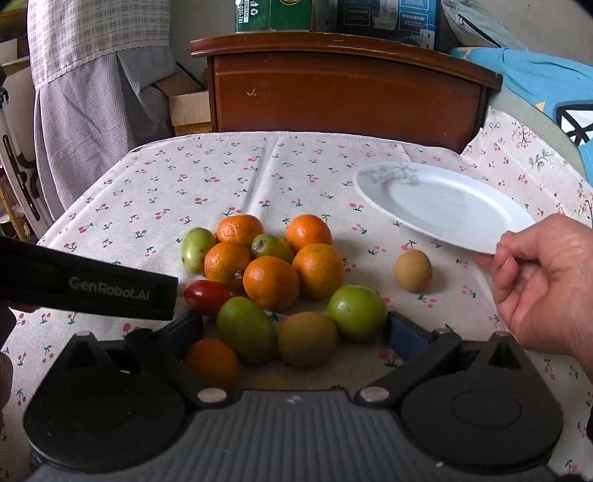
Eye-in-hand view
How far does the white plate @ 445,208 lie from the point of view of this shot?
251 mm
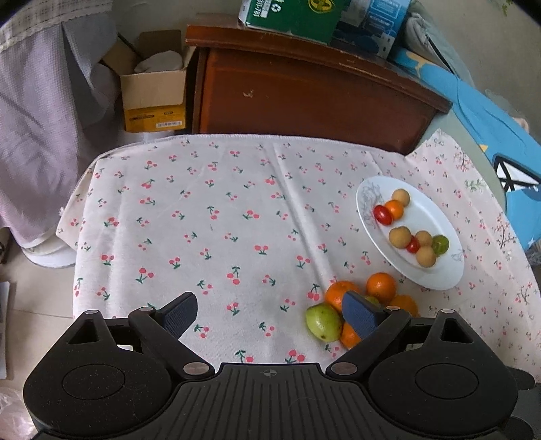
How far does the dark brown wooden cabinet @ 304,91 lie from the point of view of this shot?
333 mm
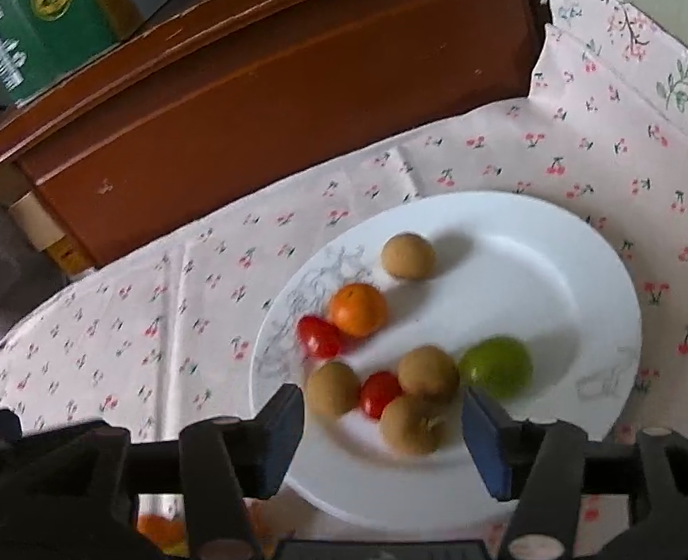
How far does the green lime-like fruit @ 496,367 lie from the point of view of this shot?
217 mm
